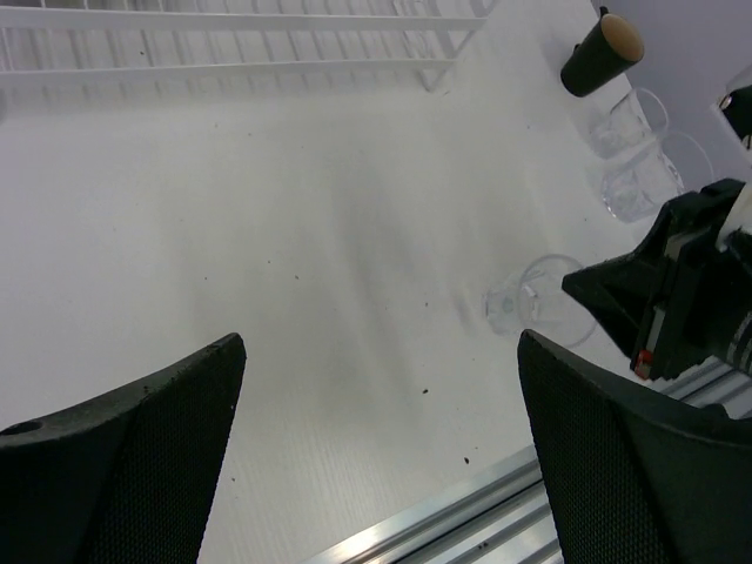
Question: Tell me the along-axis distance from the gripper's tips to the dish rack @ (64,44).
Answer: It's 30.8 centimetres.

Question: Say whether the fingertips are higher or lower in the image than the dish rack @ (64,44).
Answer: In the image, the fingertips appear lower than the dish rack @ (64,44).

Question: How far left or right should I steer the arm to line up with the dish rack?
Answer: That's 25.8 centimetres to the left.

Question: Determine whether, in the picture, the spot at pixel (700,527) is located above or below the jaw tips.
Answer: In the picture, the spot at pixel (700,527) is below the jaw tips.

